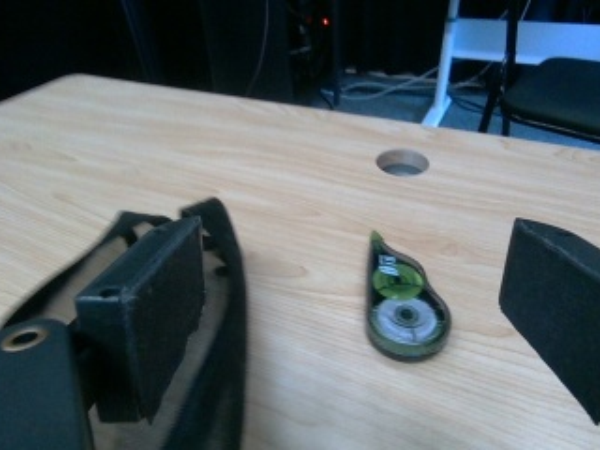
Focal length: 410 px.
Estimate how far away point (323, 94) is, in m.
1.987
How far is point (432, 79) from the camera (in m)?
2.146
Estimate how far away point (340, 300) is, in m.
0.264
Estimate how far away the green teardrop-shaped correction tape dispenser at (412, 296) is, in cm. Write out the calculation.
Physical size ≈ 4.2 cm
Endpoints: (368, 296), (439, 296)
Apparent size = 439 - 368 = 71 px
Depth = focal length · physical size / apparent size = 410 · 4.2 / 71 = 24.3 cm
